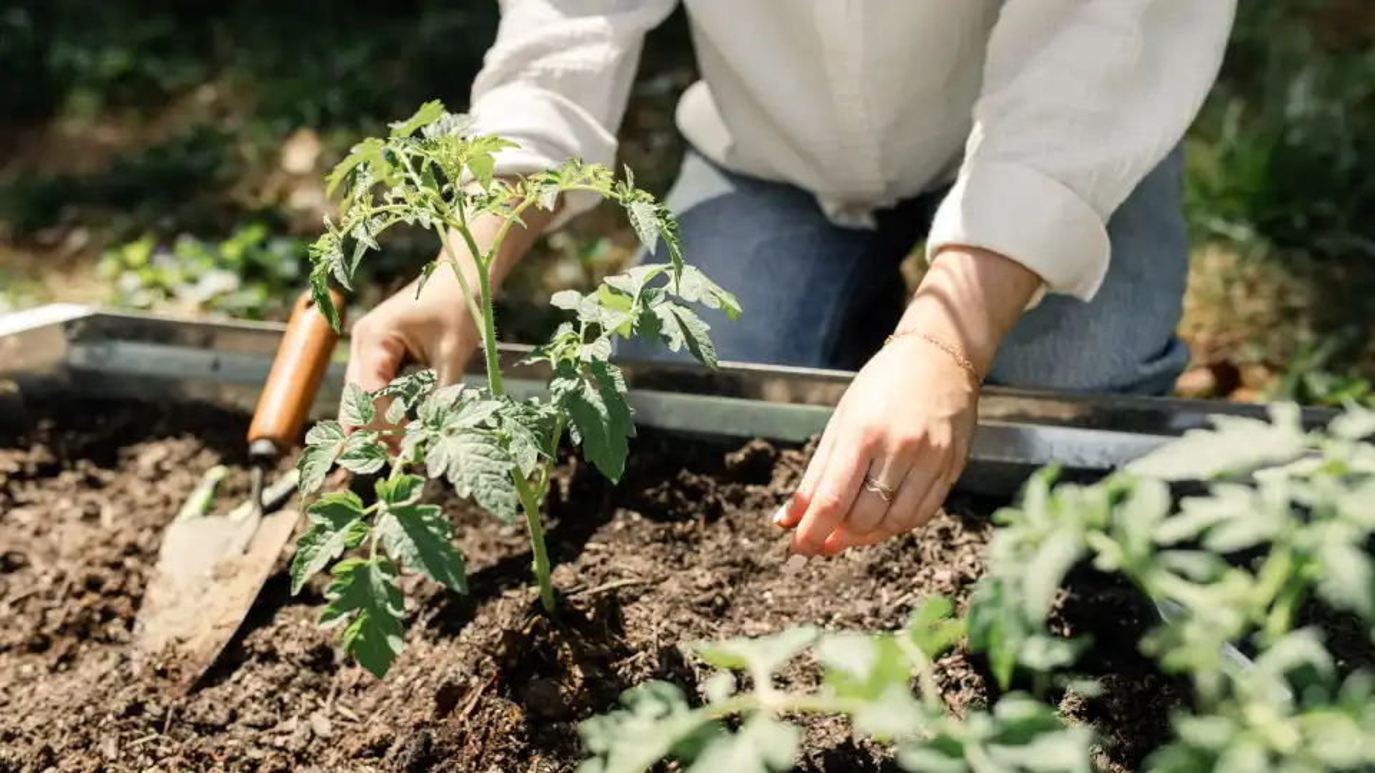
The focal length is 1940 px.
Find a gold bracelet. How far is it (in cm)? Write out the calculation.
Location: (946, 349)
Edge pixels: (895, 331), (983, 377)
Apparent size = √((983 − 895)² + (377 − 331)²) = 99 px
Physical size ≈ 5.8 cm
Distance = focal length × physical size / apparent size = 1940 × 5.8 / 99 = 113.7 cm
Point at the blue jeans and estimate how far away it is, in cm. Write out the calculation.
Location: (867, 287)
Edge pixels: (643, 256), (1180, 312)
Apparent size = √((1180 − 643)² + (312 − 256)²) = 540 px
Physical size ≈ 40.0 cm
Distance = focal length × physical size / apparent size = 1940 × 40.0 / 540 = 143.7 cm
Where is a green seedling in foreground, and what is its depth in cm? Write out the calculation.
Location: (471, 415)
Edge pixels: (360, 660), (570, 162)
Apparent size = √((570 − 360)² + (660 − 162)²) = 540 px
Physical size ≈ 28.6 cm
Distance = focal length × physical size / apparent size = 1940 × 28.6 / 540 = 102.7 cm
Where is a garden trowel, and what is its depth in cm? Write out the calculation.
Location: (238, 537)
Edge pixels: (169, 669), (335, 297)
Apparent size = √((335 − 169)² + (669 − 297)²) = 407 px
Physical size ≈ 26.1 cm
Distance = focal length × physical size / apparent size = 1940 × 26.1 / 407 = 124.4 cm
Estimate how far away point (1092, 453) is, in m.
1.181
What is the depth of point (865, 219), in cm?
147.4
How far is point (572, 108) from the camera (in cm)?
132.9
